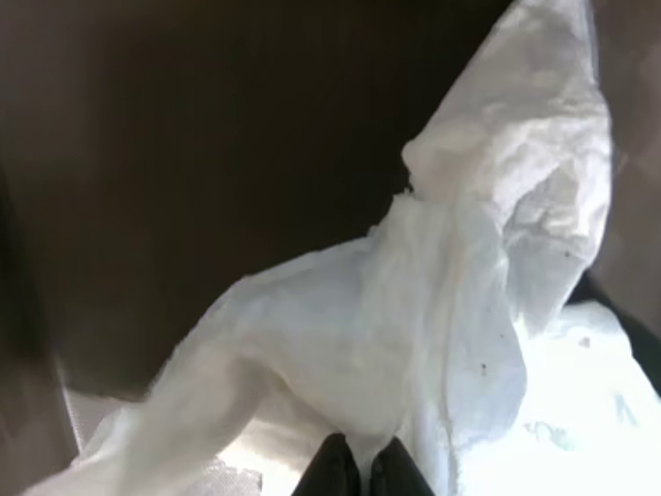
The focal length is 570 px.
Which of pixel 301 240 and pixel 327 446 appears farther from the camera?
pixel 301 240

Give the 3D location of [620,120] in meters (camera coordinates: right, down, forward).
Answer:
(0.057, -0.025, 0.108)

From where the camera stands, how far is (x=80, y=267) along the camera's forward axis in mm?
107

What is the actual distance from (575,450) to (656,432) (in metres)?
0.018

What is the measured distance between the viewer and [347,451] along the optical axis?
0.083 meters

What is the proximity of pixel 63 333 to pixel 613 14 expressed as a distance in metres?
0.120

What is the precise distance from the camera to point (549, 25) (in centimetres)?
9.2

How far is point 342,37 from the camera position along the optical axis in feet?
0.330

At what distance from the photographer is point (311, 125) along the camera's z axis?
0.104 metres

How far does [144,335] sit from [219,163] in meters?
0.037

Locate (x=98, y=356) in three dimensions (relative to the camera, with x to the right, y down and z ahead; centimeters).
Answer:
(-4.6, 2.1, 11.2)

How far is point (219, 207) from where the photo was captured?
0.106 m

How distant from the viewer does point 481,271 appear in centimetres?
9.3

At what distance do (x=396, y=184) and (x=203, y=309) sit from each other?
45mm

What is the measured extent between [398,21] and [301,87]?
2.1cm

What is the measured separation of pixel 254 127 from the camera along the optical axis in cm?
10.3

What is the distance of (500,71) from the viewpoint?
0.093 m

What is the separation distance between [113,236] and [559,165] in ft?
0.265

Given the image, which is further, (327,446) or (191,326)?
(191,326)

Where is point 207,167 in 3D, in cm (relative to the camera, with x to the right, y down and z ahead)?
(-2.2, -1.5, 10.5)
